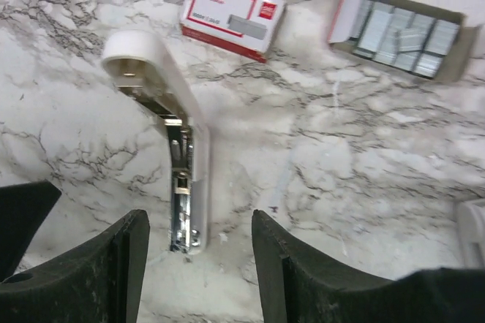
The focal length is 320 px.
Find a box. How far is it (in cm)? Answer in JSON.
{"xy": [442, 43], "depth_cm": 19.6}
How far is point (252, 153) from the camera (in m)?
0.242
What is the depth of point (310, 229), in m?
0.239
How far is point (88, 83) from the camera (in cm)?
26.5
